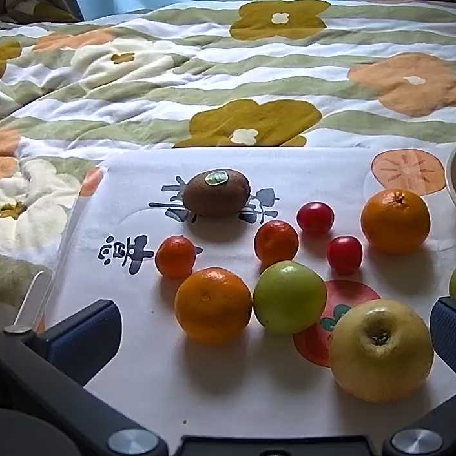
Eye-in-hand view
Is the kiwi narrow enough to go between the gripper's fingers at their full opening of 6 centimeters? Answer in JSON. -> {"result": true}
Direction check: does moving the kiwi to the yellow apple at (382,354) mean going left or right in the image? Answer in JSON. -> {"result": "right"}
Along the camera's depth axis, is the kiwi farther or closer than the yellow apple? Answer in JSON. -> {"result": "farther"}
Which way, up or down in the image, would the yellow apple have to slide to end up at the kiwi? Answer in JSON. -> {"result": "up"}
